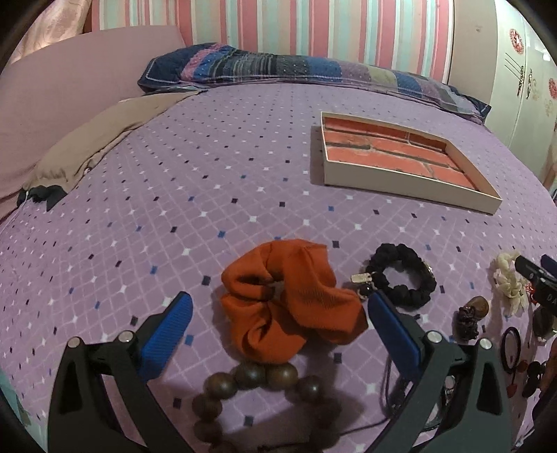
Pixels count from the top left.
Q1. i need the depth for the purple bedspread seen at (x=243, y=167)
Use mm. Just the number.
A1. 293

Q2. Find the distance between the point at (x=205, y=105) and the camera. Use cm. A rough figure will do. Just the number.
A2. 60

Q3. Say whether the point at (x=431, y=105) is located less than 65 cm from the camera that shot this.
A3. no

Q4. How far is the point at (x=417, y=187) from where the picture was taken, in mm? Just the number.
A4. 240

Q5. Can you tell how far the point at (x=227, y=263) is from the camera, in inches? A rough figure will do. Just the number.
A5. 7

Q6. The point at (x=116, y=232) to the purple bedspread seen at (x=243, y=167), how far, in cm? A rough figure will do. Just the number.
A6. 19

